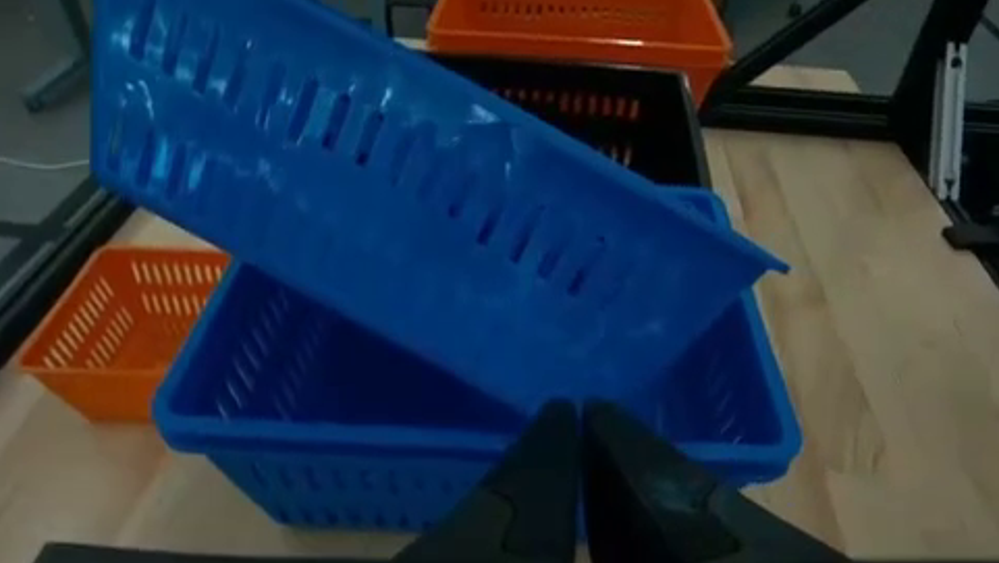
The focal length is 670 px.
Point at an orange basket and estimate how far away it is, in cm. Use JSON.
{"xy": [102, 343], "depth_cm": 43.1}
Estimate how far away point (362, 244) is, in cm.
14.6
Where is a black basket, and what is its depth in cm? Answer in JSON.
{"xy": [619, 106], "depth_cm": 33.3}
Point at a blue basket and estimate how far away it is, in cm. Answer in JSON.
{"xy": [376, 183], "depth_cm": 14.1}
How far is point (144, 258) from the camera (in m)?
0.45
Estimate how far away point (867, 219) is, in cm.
61.9
